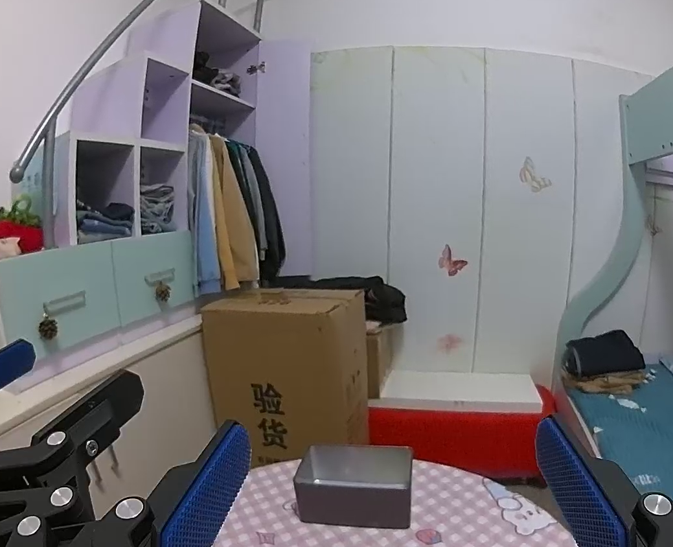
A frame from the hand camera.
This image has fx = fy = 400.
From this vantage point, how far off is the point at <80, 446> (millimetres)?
99 mm

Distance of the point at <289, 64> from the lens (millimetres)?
1665 mm

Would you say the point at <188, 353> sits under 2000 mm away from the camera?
yes

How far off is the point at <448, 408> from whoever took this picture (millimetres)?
1419 mm

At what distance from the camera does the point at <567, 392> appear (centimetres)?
134.1 cm

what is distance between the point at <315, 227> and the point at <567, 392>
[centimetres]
128.8 cm

